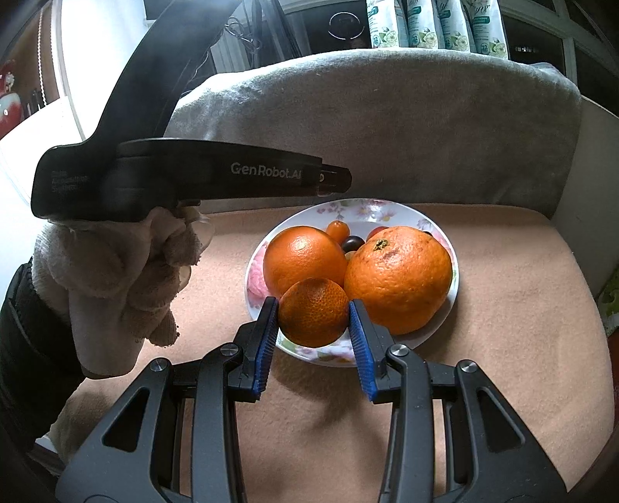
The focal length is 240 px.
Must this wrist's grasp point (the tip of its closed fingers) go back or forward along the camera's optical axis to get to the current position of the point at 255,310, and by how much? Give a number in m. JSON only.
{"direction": "forward", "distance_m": 0.045}

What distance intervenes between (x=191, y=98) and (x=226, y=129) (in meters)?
0.081

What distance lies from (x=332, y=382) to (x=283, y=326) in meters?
0.070

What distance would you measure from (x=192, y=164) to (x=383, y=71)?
20.0 centimetres

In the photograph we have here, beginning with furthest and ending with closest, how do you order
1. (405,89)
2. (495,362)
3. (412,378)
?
(405,89), (495,362), (412,378)

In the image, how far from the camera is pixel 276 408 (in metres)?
0.136

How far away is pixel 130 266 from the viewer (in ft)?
0.231

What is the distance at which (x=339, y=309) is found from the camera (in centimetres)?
11.1

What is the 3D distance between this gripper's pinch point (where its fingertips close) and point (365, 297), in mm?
30

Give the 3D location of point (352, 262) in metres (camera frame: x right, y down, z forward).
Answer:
(0.027, 0.012, 0.153)

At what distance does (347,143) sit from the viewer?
22.7 centimetres

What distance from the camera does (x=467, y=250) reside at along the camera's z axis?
198 millimetres

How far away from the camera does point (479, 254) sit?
191 millimetres

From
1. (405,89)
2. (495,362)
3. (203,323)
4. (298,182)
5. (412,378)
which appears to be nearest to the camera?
(412,378)

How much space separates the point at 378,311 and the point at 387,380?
0.060 meters

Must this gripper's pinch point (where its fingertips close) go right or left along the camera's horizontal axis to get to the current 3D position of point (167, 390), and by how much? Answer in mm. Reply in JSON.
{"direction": "left", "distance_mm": 47}

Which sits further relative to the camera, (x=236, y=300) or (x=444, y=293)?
(x=236, y=300)

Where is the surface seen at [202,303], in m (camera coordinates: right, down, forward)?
(-0.114, 0.062, 0.228)

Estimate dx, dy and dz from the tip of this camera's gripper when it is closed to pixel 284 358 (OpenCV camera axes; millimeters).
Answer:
(-22, 51, 38)

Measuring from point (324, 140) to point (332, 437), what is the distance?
0.256 meters

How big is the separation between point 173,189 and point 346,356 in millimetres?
130

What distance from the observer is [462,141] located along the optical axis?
190 mm

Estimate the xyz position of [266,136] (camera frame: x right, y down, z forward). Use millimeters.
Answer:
(-48, -116, 233)

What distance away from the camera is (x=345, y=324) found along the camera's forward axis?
113 millimetres

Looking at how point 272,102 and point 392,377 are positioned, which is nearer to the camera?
point 392,377

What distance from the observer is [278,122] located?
223mm

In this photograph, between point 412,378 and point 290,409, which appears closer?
point 412,378
